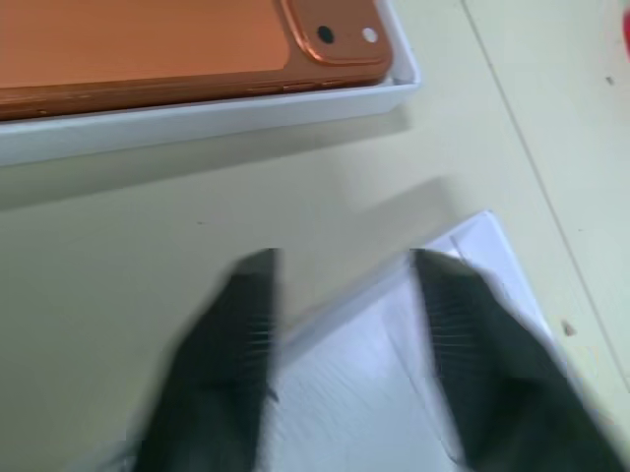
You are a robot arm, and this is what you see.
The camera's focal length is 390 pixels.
Q1. Out of pixel x=226, y=179 and pixel x=31, y=219, which is closer in?
A1. The closer one is pixel x=31, y=219.

Q2. Which sits closer to the camera, pixel x=21, y=134 or pixel x=104, y=161, in this frame?
A2. Going with pixel x=21, y=134.

Q3. Which object, pixel x=199, y=145 or pixel x=44, y=254, has more distance to the camera?
A3. Farther: pixel x=199, y=145

Q4. Let me know the depth of pixel x=171, y=116.
A4. The depth is 0.107 m.

Q5. Work out how far pixel x=31, y=219 is from pixel x=104, y=161.
A5. Somewhere around 0.024 m.

Q6. For the log: distance between pixel x=171, y=116 and pixel x=199, y=145?
A6. It's about 0.019 m.

